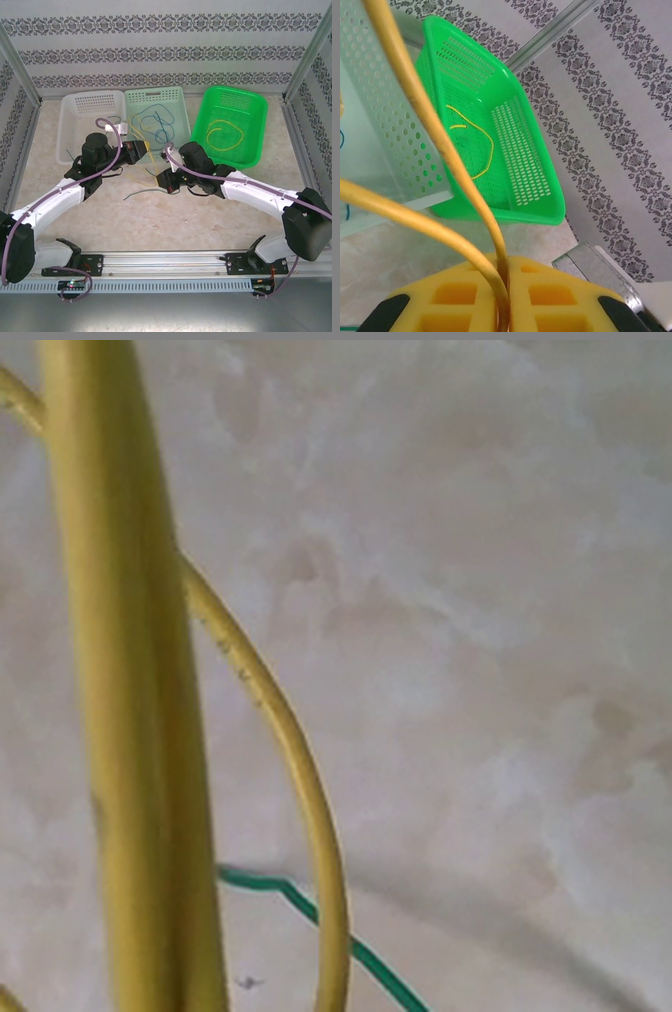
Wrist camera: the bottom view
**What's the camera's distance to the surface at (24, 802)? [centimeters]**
Its depth is about 31.1 centimeters.

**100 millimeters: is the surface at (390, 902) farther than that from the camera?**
Yes.

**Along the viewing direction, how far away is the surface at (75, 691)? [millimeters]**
Depth: 319 millimeters.

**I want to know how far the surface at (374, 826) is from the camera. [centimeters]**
Roughly 25.9 centimeters.

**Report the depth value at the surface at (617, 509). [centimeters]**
26.5 centimeters, roughly.

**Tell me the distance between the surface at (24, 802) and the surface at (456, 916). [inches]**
5.3 inches or so.

